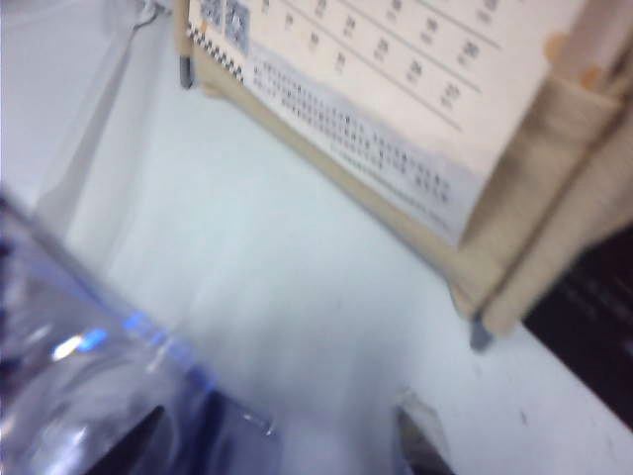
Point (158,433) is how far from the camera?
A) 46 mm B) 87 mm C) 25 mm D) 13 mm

B)

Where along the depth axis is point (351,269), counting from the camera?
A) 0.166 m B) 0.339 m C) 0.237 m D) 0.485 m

A)

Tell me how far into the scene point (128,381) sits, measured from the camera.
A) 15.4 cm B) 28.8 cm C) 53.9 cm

A)

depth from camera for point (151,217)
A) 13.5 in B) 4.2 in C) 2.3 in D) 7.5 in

D)

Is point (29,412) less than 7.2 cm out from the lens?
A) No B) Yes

A)

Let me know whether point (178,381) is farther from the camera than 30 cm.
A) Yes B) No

B)

